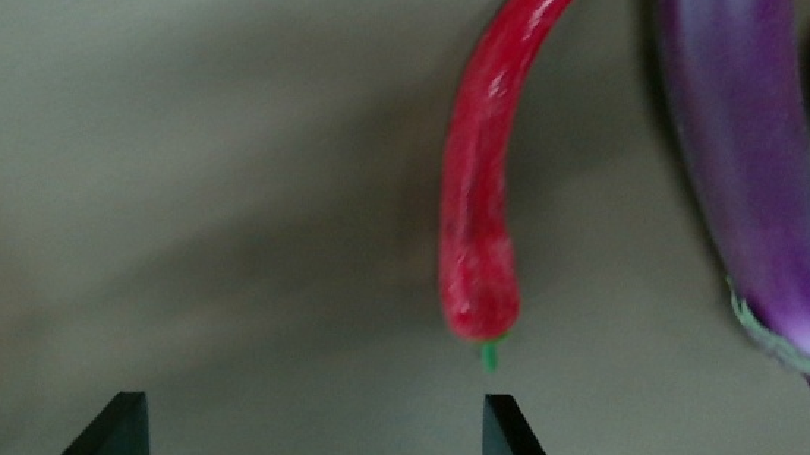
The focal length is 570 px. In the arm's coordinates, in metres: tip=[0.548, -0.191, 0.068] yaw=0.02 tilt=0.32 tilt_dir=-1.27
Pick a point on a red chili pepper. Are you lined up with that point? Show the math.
Red chili pepper: pixel (476, 258)
Going straight down, the gripper lands at: (310, 269)
Gap right in the picture ≈ 0.065 m
Gap up in the picture ≈ 0.010 m
Picture right, in the arm's axes = (cos(yaw), sin(yaw)) = (cos(0.02), sin(0.02)) = (1.000, 0.020)
Picture up, in the arm's axes = (-sin(yaw), cos(yaw)) = (-0.020, 1.000)
Move = gap right × picture right + gap up × picture up = 0.065 × (1.000, 0.020) + 0.010 × (-0.020, 1.000) = (0.065, 0.011) m
Target = tip + move = (0.548, -0.191) + (0.065, 0.011) = (0.613, -0.180) m
Distance to move = √(0.065² + 0.011²) = 0.066 m
Lined up (within 0.02 m)? 0.066 ≥ 0.02, so no
